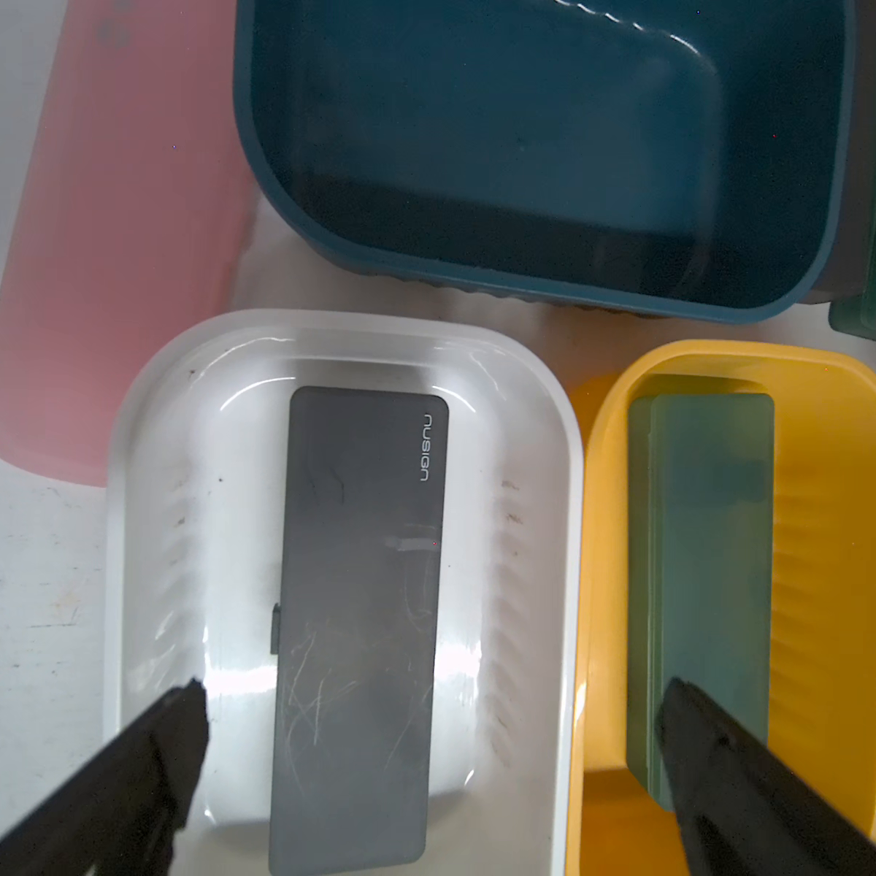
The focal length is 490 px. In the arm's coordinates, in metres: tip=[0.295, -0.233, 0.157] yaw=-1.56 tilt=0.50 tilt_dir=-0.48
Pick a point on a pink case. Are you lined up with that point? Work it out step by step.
Pink case: at (138, 187)
Where the gripper would land: (366, 545)
Offset right in the image ≈ -0.089 m
Offset up in the image ≈ 0.137 m
Image right, in the arm's axes = (cos(yaw), sin(yaw)) = (cos(-1.56), sin(-1.56)) = (0.011, -1.000)
Image up, in the arm's axes = (-sin(yaw), cos(yaw)) = (1.000, 0.011)
Move = offset right * image right + offset up * image up = -0.089 * (0.011, -1.000) + 0.137 * (1.000, 0.011) = (0.136, 0.091) m
New position = tip + move = (0.295, -0.233) + (0.136, 0.091) = (0.431, -0.142) m
Distance to move = sqrt(0.136^2 + 0.091^2) = 0.164 m
Lined up (within 0.02 m)? 0.164 >= 0.02, so no
